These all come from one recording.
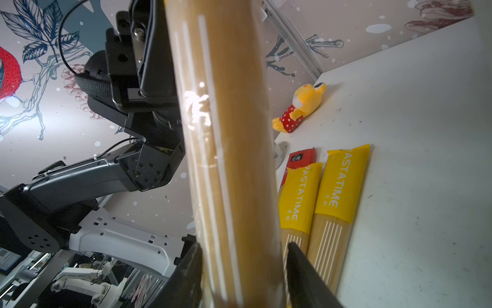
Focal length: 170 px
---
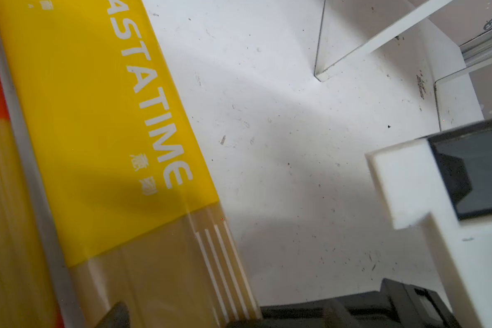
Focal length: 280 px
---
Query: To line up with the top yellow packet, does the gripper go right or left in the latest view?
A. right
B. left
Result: B
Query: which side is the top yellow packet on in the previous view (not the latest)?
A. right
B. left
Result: A
